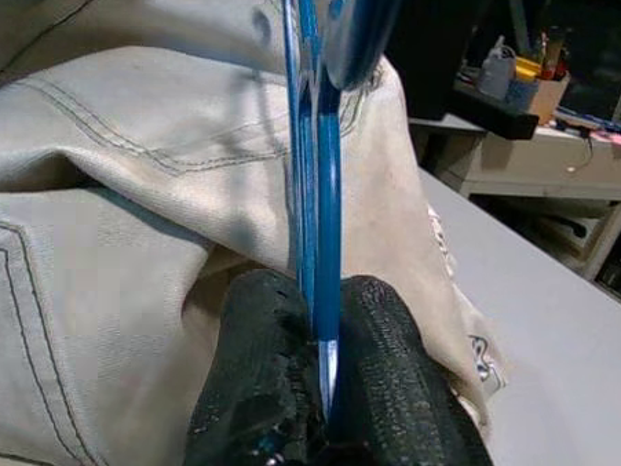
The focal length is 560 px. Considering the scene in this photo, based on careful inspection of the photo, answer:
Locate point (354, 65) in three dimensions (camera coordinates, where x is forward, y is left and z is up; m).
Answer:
(0.064, -0.005, 0.019)

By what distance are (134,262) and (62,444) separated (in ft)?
0.17

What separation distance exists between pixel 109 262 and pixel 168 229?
1.7 centimetres

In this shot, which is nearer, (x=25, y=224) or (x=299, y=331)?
(x=299, y=331)

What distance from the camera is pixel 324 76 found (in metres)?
0.07

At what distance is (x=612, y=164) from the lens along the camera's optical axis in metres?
1.16

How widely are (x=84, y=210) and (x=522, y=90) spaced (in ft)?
3.48

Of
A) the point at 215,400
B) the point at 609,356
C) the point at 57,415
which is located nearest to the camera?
the point at 215,400

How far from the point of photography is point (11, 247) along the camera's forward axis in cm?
14.3

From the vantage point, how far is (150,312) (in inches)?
5.28

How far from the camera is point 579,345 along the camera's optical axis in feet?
1.46

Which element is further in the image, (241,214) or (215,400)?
(241,214)

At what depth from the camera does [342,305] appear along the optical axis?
8.0cm

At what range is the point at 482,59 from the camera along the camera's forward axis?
3.628 feet

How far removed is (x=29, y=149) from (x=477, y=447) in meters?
0.14

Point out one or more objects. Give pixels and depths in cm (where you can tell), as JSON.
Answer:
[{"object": "jacket", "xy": [40, 215], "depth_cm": 14.5}, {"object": "hanger", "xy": [310, 173]}]

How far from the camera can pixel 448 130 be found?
1012 mm

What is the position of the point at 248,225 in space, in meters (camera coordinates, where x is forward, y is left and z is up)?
(0.139, 0.016, 0.002)
